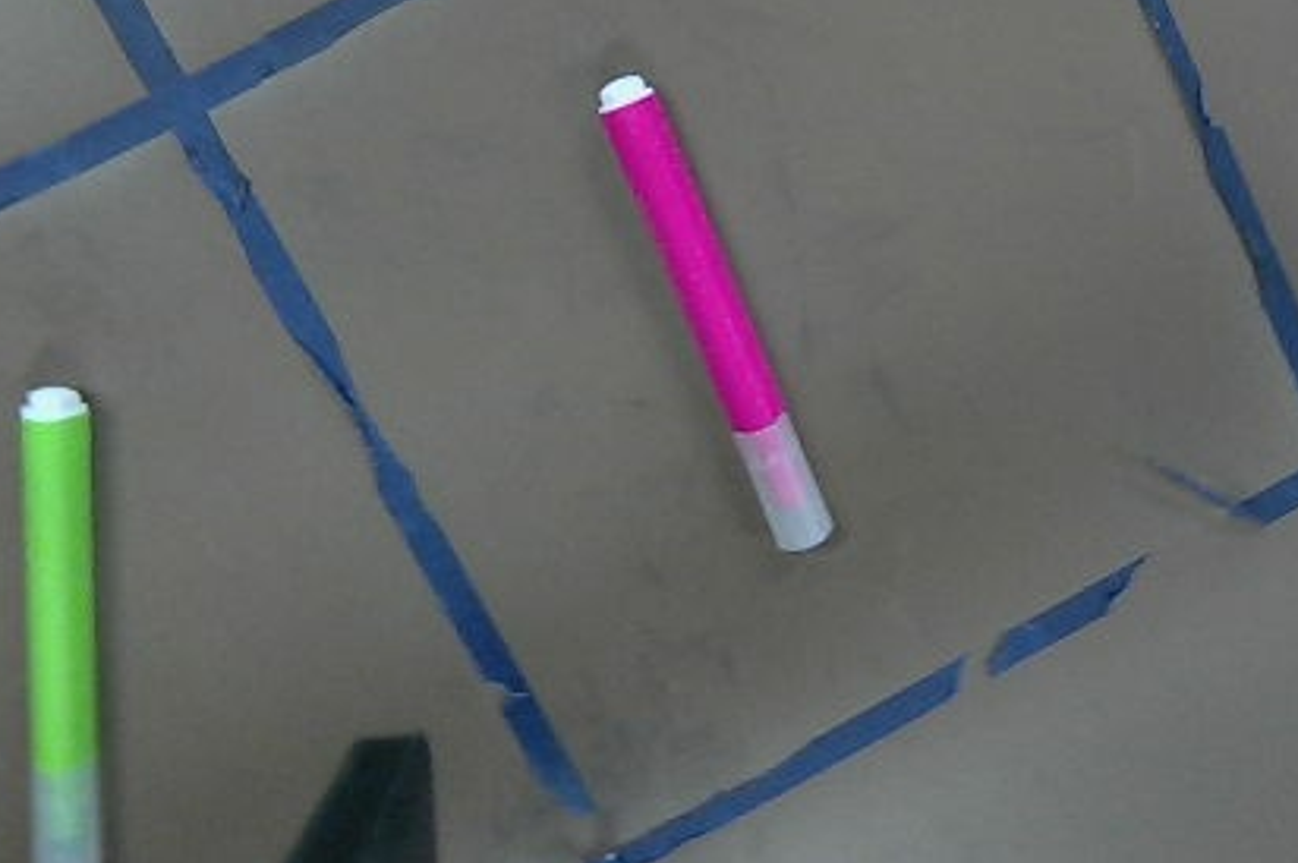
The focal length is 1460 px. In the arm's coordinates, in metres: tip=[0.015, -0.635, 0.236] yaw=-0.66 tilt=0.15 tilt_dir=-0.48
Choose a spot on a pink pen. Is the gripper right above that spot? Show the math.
Pink pen: at (641, 130)
Going straight down, the gripper lands at: (684, 400)
Offset right in the image ≈ -0.010 m
Offset up in the image ≈ 0.073 m
Image right, in the arm's axes = (cos(yaw), sin(yaw)) = (cos(-0.66), sin(-0.66)) = (0.790, -0.613)
Image up, in the arm's axes = (-sin(yaw), cos(yaw)) = (0.613, 0.790)
Move = offset right × image right + offset up × image up = -0.010 × (0.790, -0.613) + 0.073 × (0.613, 0.790) = (0.037, 0.064) m
New position = tip + move = (0.015, -0.635) + (0.037, 0.064) = (0.052, -0.571) m
Length of the move = √(0.037² + 0.064²) = 0.074 m
Lined up (within 0.02 m)? 0.074 ≥ 0.02, so no
